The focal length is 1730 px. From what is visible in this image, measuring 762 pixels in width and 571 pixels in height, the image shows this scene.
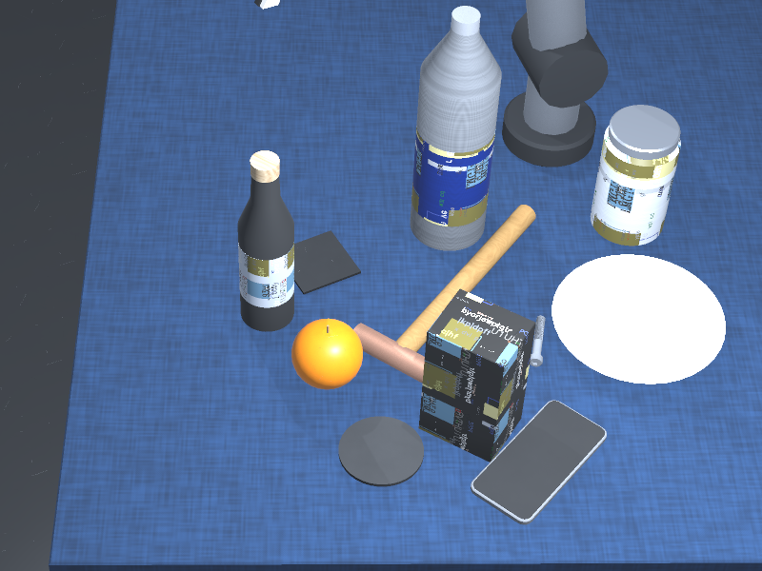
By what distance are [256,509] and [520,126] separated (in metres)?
0.627

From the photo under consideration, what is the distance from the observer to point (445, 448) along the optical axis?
1.817 meters

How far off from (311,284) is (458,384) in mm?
287

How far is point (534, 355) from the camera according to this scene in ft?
6.197

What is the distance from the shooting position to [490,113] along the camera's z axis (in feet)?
6.162

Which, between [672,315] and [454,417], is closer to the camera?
[454,417]

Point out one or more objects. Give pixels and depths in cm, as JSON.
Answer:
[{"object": "coaster", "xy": [381, 451], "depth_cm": 180.6}, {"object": "hammer", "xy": [465, 279], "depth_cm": 194.9}]

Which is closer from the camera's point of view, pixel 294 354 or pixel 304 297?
pixel 294 354

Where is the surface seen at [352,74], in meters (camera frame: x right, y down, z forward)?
(-0.036, -0.270, 2.221)

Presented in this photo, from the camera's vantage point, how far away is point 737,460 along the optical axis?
5.973 feet

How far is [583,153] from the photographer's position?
2.118 metres

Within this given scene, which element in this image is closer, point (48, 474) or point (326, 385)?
point (326, 385)

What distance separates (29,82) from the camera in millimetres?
3148

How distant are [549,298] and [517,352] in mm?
263

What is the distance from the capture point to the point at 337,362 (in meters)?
1.818

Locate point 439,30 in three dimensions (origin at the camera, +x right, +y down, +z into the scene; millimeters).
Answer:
(77, -336, 2288)

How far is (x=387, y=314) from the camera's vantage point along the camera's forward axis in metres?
1.942

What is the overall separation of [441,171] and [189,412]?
386 mm
